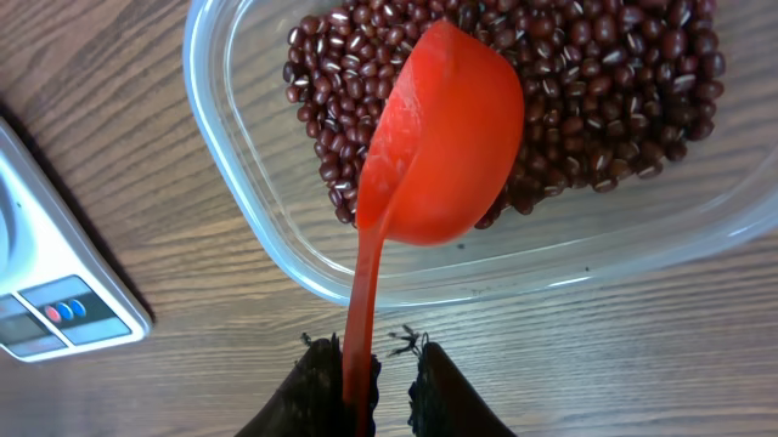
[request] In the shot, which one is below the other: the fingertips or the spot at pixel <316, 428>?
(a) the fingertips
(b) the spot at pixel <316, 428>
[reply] (b) the spot at pixel <316, 428>
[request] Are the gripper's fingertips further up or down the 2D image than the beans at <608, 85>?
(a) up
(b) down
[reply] (b) down
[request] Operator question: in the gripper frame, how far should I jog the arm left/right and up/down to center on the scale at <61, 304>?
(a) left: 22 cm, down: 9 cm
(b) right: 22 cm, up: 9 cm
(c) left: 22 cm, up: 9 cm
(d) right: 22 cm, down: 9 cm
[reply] (a) left: 22 cm, down: 9 cm
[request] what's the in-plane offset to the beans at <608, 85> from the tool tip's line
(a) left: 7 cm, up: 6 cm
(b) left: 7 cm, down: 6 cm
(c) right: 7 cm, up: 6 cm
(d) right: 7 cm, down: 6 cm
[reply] (c) right: 7 cm, up: 6 cm
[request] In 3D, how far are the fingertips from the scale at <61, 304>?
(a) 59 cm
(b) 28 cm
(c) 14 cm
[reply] (b) 28 cm
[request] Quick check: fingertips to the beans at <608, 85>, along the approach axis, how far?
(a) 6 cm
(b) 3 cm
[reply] (a) 6 cm
